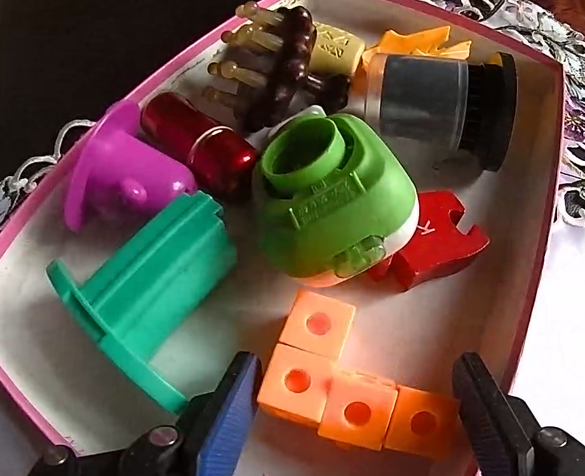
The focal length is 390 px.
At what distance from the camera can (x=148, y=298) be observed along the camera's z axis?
0.113 m

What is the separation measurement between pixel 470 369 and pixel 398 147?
0.389 feet

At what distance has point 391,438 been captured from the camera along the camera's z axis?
10.0cm

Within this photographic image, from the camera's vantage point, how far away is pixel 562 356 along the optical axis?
0.132m

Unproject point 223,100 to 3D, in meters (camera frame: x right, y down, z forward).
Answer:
(-0.034, -0.064, 0.174)

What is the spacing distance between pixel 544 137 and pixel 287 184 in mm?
151

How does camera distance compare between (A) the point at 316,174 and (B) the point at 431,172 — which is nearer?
(A) the point at 316,174

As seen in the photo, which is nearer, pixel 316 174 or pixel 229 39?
pixel 316 174

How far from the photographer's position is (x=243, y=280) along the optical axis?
150 millimetres

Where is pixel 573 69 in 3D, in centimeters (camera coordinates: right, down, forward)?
(22.9, -14.9, 24.4)

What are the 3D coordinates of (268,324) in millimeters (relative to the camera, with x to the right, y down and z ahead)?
(-9, 32, 141)

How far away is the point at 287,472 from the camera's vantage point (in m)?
0.114

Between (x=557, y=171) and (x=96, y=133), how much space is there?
7.58 inches

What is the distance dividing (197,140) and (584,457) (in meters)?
0.167

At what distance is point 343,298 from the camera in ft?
0.477

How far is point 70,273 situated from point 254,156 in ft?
0.317

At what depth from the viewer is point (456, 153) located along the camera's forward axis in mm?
182

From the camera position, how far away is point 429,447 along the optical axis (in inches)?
3.83

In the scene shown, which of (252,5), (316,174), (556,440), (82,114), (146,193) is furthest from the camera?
(82,114)

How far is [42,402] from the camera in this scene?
0.125 metres

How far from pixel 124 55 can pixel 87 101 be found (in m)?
0.051

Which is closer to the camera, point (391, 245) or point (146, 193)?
point (391, 245)

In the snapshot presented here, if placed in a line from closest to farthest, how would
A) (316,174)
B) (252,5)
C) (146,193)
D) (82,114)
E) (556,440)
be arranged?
1. (556,440)
2. (316,174)
3. (146,193)
4. (252,5)
5. (82,114)
